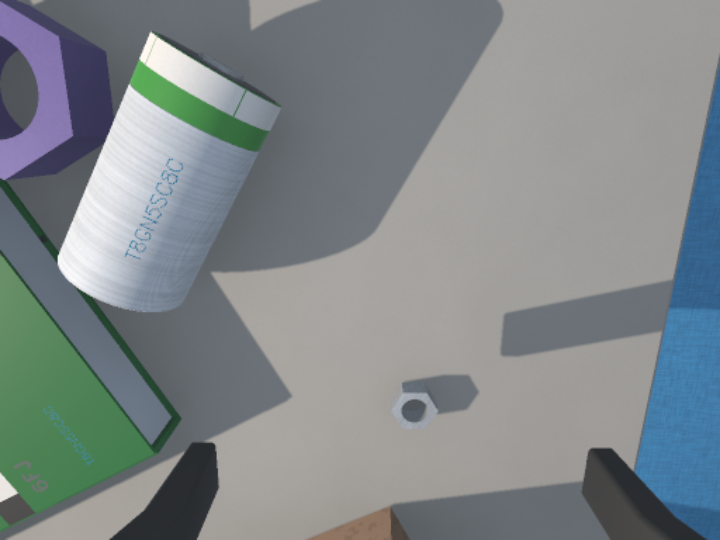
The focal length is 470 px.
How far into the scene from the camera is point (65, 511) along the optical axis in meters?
0.172

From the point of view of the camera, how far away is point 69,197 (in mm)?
141

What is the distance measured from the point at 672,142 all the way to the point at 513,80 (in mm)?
48

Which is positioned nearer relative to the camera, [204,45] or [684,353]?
[204,45]

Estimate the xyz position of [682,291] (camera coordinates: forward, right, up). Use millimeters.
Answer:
(795, 543, -37)

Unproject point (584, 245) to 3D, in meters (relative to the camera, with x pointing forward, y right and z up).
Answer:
(0.140, 0.067, 0.007)

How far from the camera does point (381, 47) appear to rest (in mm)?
127

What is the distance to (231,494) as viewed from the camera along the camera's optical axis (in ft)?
0.552

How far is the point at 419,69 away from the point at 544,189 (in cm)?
4.9

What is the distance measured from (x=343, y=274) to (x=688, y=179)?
0.102 m

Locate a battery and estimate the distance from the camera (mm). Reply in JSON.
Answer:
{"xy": [165, 177], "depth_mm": 106}

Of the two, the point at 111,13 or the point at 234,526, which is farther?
the point at 234,526

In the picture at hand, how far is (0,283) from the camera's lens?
0.128 meters

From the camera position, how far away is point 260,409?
6.24 inches

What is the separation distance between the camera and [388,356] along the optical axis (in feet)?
0.498

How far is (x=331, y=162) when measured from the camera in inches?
5.35

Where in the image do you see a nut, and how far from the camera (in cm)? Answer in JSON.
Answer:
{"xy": [418, 415], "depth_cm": 15.4}

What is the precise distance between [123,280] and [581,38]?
13.2 cm
